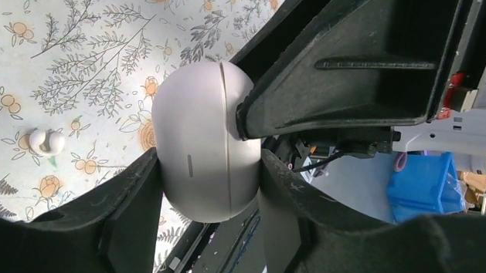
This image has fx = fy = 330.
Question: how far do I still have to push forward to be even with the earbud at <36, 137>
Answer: That'd be 3.2 inches.

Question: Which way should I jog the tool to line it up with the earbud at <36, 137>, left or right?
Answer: Left!

